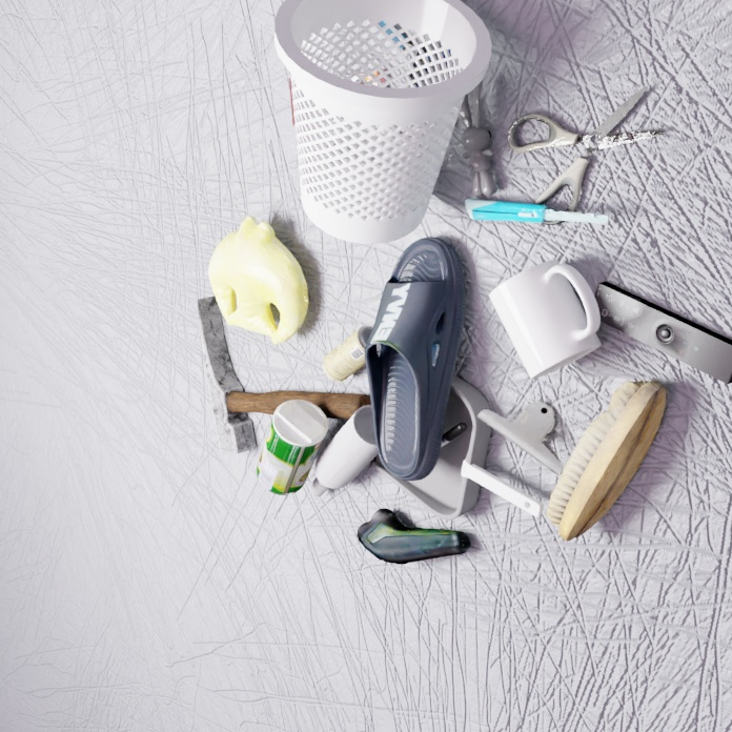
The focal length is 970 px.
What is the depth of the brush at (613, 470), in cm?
91.6
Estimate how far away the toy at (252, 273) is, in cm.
121.8
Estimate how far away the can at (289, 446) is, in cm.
119.2
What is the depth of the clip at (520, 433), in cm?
98.5
